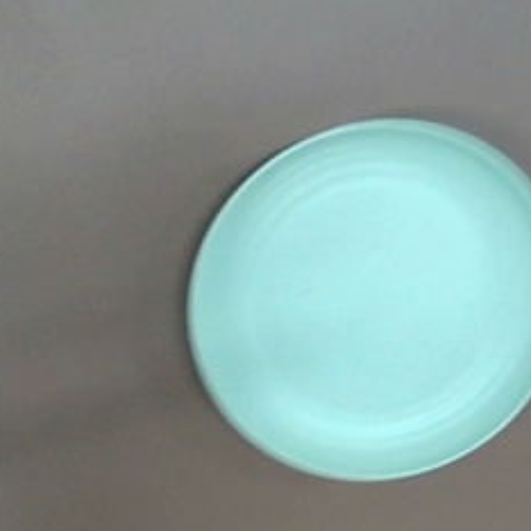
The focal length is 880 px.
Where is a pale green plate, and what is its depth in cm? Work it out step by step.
Pixel: (380, 284)
Edge pixels: (300, 143), (457, 457)
Size in the image = √((457 - 300)² + (457 - 143)²) = 351 px
Physical size ≈ 22.5 cm
Distance from the camera = focal length × physical size / size in the image = 880 × 22.5 / 351 = 56.4 cm
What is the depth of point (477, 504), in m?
0.61
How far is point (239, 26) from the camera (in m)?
0.48
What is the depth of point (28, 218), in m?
0.51
